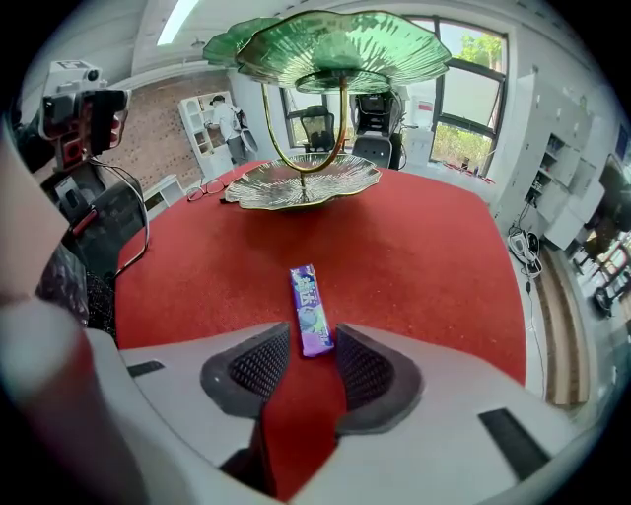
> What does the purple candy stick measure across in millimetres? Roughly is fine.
About 21mm
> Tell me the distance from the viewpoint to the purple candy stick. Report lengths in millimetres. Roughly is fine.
About 109mm
